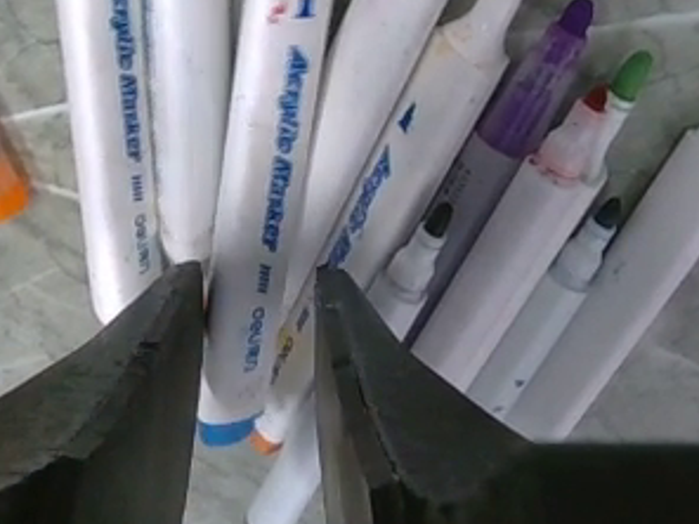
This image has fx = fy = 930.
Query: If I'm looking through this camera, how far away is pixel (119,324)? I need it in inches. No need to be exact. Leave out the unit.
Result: 5
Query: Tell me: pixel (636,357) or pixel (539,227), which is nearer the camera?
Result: pixel (539,227)
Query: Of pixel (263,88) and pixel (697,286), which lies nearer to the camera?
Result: pixel (263,88)
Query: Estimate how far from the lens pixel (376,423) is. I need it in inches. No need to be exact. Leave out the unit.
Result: 3
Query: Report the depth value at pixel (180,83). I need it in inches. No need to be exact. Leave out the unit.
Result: 5
